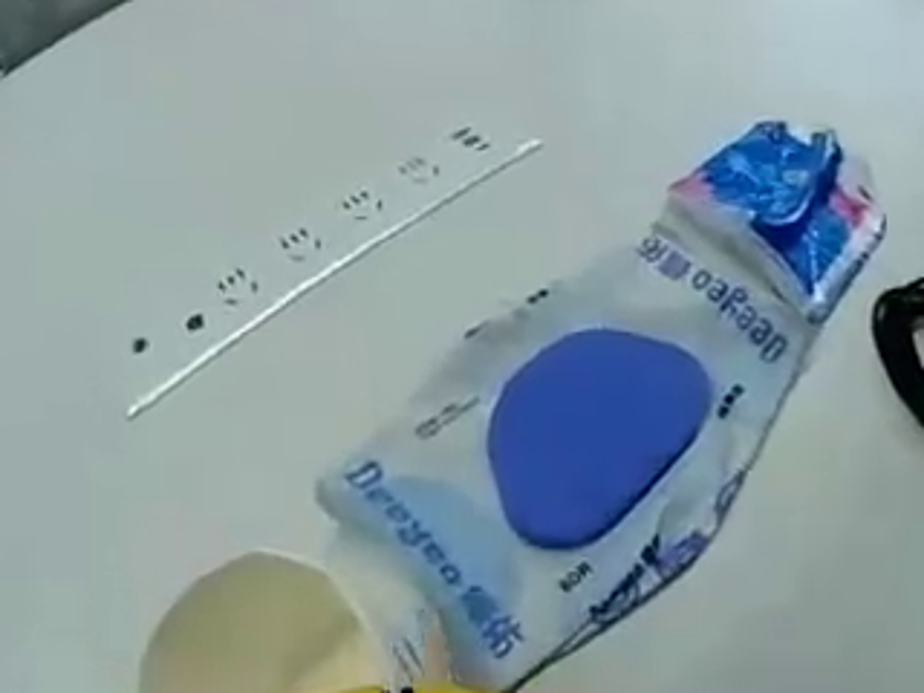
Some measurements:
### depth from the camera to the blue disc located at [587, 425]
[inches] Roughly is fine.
About 9 in from the camera.

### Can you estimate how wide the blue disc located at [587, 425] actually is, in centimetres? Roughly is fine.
My estimate is 7 cm.

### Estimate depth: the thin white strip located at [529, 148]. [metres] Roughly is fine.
The camera is 0.34 m from the thin white strip located at [529, 148].

